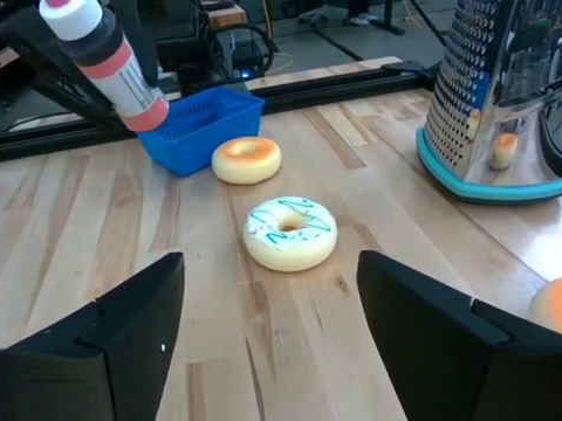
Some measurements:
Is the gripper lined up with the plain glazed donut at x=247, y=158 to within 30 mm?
no
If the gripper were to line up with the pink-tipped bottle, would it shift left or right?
left
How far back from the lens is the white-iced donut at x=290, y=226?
343 mm
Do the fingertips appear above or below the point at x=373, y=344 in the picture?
above
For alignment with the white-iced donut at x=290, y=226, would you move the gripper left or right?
right
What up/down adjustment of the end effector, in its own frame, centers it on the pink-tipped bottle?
up: 67 mm
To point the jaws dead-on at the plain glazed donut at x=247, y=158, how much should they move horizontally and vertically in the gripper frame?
left: 6 mm and down: 44 mm
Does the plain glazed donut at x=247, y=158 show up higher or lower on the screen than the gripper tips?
higher
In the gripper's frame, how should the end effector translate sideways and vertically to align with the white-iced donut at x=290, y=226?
right: 32 mm and down: 80 mm
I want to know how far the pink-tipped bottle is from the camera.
194 mm
